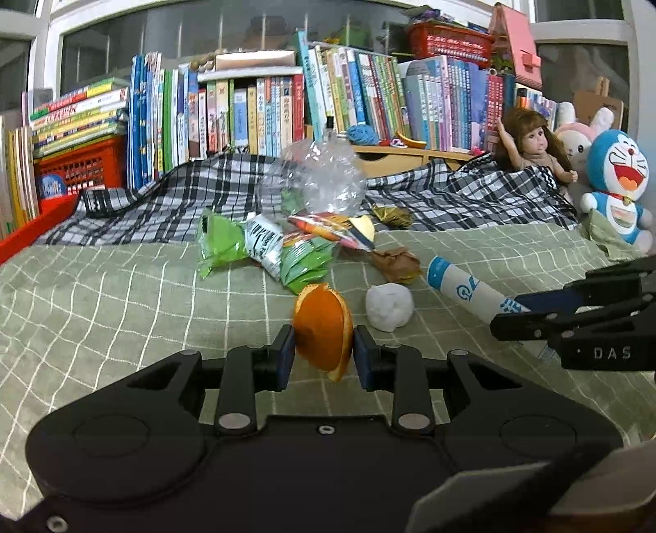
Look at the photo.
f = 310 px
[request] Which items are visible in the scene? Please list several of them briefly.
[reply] Books, soft toys, a doll, crumpled wrappers, baskets and a checked cover.
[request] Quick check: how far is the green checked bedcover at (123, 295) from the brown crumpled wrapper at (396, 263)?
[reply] Looks like 24.3 cm.
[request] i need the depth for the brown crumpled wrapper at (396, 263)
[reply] About 27.3 cm from the camera.
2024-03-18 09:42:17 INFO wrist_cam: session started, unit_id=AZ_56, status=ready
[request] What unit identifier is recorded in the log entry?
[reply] The recorded unit identifier is AZ_56.
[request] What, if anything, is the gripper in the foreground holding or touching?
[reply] The gripper appears to be holding an orange, rounded object between its jaws.
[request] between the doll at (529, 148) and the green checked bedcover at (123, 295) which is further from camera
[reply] The doll lies farther out.
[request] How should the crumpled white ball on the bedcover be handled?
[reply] It should be grasped lightly from both sides so that it is not crushed further.
